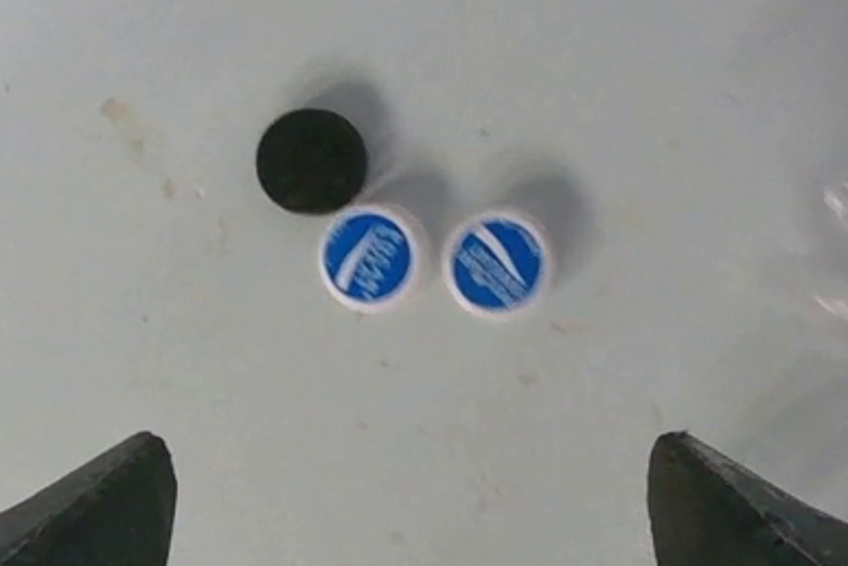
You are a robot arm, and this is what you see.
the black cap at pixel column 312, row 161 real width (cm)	3.0
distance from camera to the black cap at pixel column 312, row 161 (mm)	261
